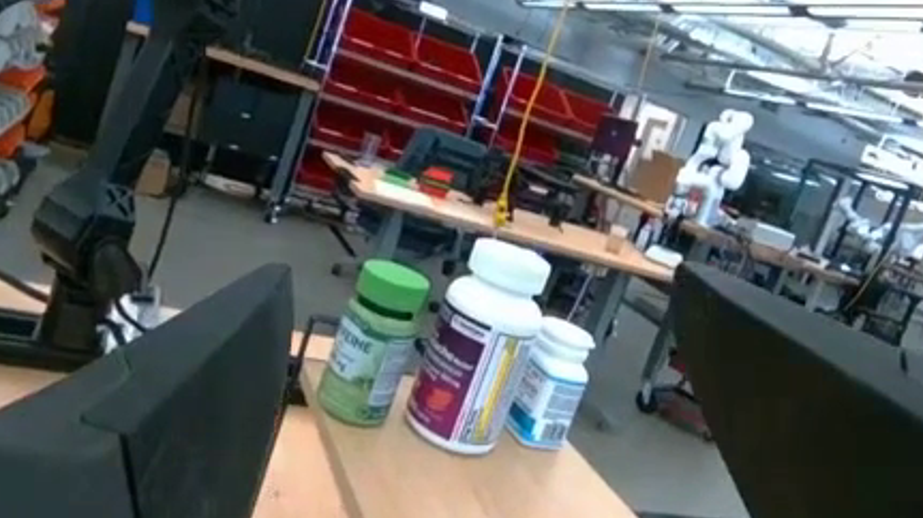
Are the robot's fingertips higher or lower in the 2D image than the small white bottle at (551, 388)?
In the 2D image, the robot's fingertips appear higher than the small white bottle at (551, 388).
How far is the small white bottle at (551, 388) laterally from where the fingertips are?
Seen from the wrist camera, the small white bottle at (551, 388) is offset from the fingertips by 83 mm to the right.
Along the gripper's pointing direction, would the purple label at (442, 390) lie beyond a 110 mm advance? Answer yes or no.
yes
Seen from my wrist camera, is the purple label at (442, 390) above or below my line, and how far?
In tool coordinates, the vertical delta from the gripper's pointing axis to the purple label at (442, 390) is 227 mm down.
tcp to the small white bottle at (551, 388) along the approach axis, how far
The small white bottle at (551, 388) lies ahead of the gripper tips, along the gripper axis, by 298 mm.
